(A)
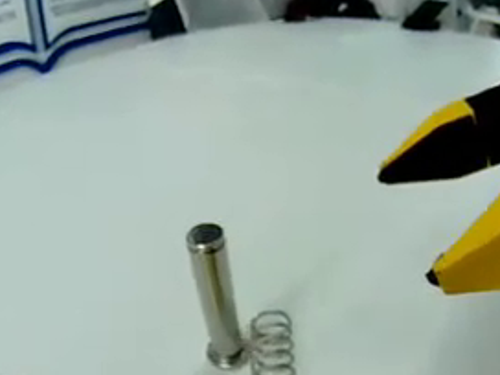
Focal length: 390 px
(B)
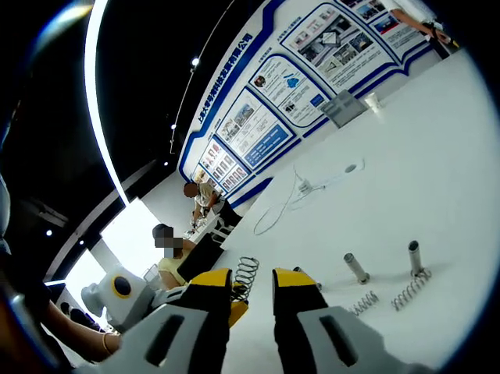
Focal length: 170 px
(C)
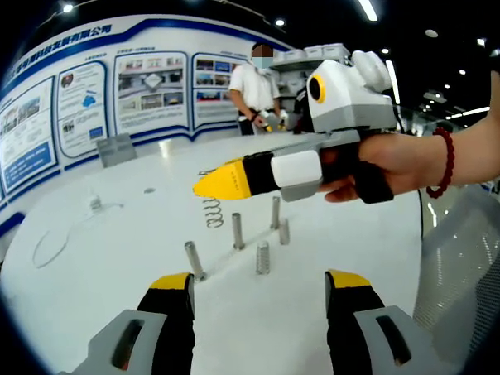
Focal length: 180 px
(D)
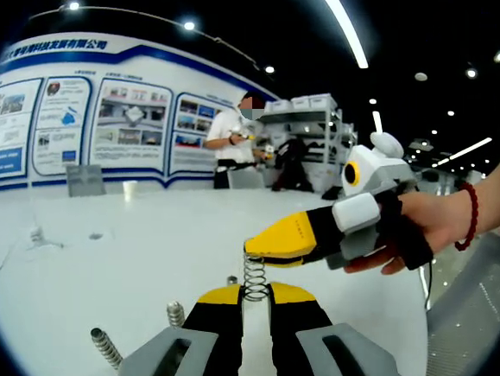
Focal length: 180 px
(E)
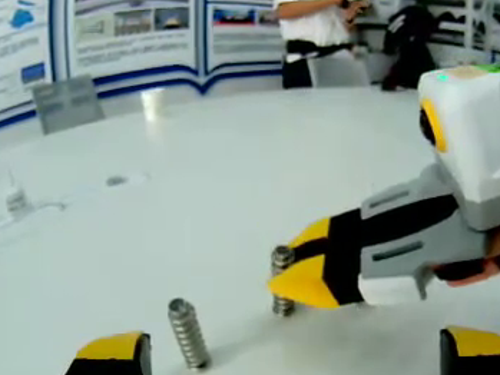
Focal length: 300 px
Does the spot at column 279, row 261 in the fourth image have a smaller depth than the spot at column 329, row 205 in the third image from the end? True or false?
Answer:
true
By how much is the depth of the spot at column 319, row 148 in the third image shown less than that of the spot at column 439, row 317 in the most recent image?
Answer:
8 cm
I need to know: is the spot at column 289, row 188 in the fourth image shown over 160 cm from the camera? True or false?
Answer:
true
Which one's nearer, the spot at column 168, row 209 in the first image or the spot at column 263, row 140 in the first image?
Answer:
the spot at column 168, row 209 in the first image
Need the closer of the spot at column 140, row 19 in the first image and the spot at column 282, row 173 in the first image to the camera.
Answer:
the spot at column 282, row 173 in the first image
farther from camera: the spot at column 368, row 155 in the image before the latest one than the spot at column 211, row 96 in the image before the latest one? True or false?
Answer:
false
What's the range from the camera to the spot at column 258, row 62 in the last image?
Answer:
around 244 cm
